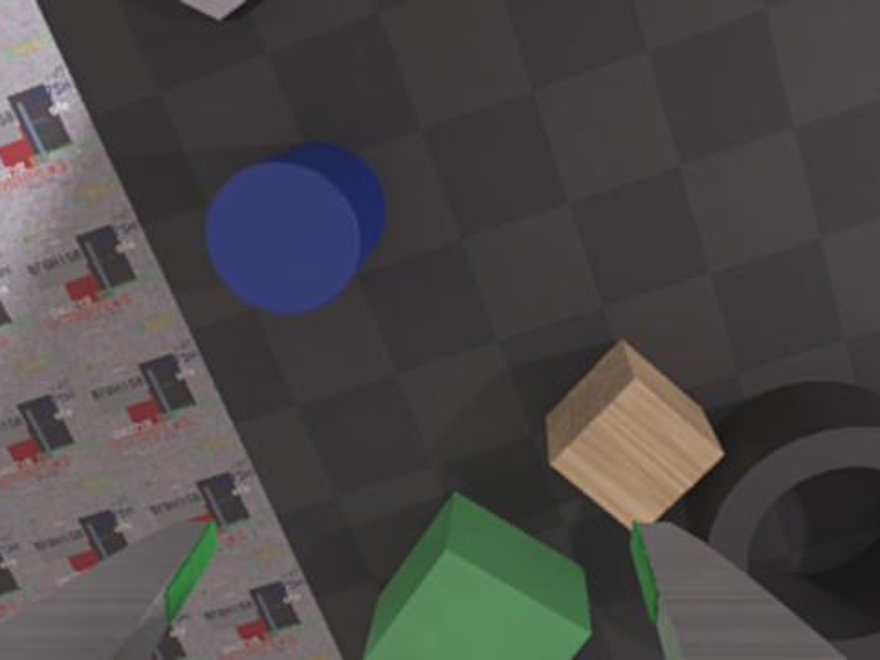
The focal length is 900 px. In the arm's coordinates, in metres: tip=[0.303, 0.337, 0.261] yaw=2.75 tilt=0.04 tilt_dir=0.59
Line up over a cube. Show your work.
Cube: at (629, 439)
Where the gripper would land: (474, 283)
Gap right in the image ≈ 0.060 m
Gap up in the image ≈ -0.048 m
Image right, in the arm's axes = (cos(yaw), sin(yaw)) = (cos(2.75), sin(2.75)) = (-0.924, 0.382)
Image up, in the arm's axes = (-sin(yaw), cos(yaw)) = (-0.382, -0.924)
Move = gap right · image right + gap up · image up = 0.060 · (-0.924, 0.382) + (-0.048) · (-0.382, -0.924) = (-0.037, 0.067) m
Goal = tip + move = (0.303, 0.337) + (-0.037, 0.067) = (0.266, 0.404) m
Distance to move = √((-0.037)² + 0.067²) = 0.077 m
Lined up before the move (within 0.02 m)? 0.077 ≥ 0.02, so no
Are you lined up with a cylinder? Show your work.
Cylinder: at (296, 226)
Where the gripper would land: (474, 283)
Gap right in the image ≈ -0.055 m
Gap up in the image ≈ 0.034 m
Image right, in the arm's axes = (cos(yaw), sin(yaw)) = (cos(2.75), sin(2.75)) = (-0.924, 0.382)
Image up, in the arm's axes = (-sin(yaw), cos(yaw)) = (-0.382, -0.924)
Move = gap right · image right + gap up · image up = -0.055 · (-0.924, 0.382) + 0.034 · (-0.382, -0.924) = (0.038, -0.052) m
Goal = tip + move = (0.303, 0.337) + (0.038, -0.052) = (0.341, 0.285) m
Distance to move = √(0.038² + (-0.052)²) = 0.064 m
Lined up (within 0.02 m)? 0.064 ≥ 0.02, so no
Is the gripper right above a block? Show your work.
Block: at (481, 594)
Where the gripper would land: (474, 283)
Gap right in the image ≈ 0.004 m
Gap up in the image ≈ -0.114 m
Image right, in the arm's axes = (cos(yaw), sin(yaw)) = (cos(2.75), sin(2.75)) = (-0.924, 0.382)
Image up, in the arm's axes = (-sin(yaw), cos(yaw)) = (-0.382, -0.924)
Move = gap right · image right + gap up · image up = 0.004 · (-0.924, 0.382) + (-0.114) · (-0.382, -0.924) = (0.040, 0.107) m
Goal = tip + move = (0.303, 0.337) + (0.040, 0.107) = (0.343, 0.444) m
Distance to move = √(0.040² + 0.107²) = 0.114 m
Lined up (within 0.02 m)? 0.114 ≥ 0.02, so no
